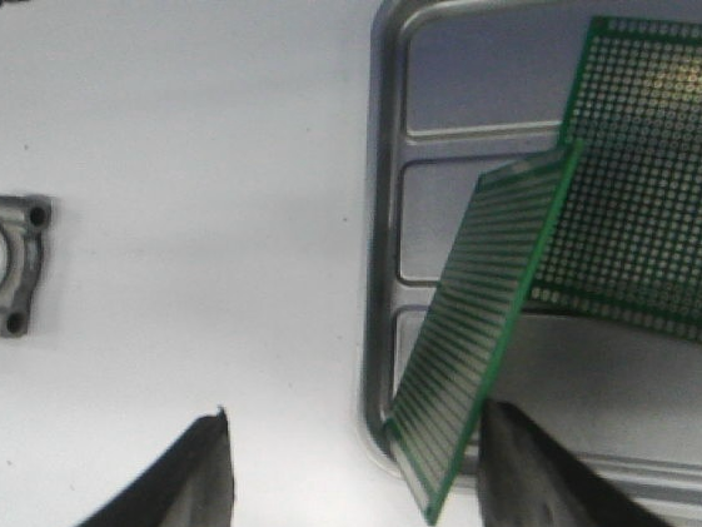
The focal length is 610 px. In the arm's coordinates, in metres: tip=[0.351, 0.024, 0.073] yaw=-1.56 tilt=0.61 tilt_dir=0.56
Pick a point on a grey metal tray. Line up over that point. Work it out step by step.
Grey metal tray: pixel (473, 75)
Where the gripper would land: (401, 440)
Error right in the picture ≈ 0.016 m
Error up in the picture ≈ 0.103 m
Picture right, in the arm's axes = (cos(yaw), sin(yaw)) = (cos(-1.56), sin(-1.56)) = (0.011, -1.000)
Picture up, in the arm's axes = (-sin(yaw), cos(yaw)) = (1.000, 0.011)
Move = error right × picture right + error up × picture up = 0.016 × (0.011, -1.000) + 0.103 × (1.000, 0.011) = (0.103, -0.015) m
New position = tip + move = (0.351, 0.024) + (0.103, -0.015) = (0.454, 0.009) m
Distance to move = √(0.103² + (-0.015)²) = 0.104 m
Lined up to begin with (within 0.02 m)? 0.104 ≥ 0.02, so no
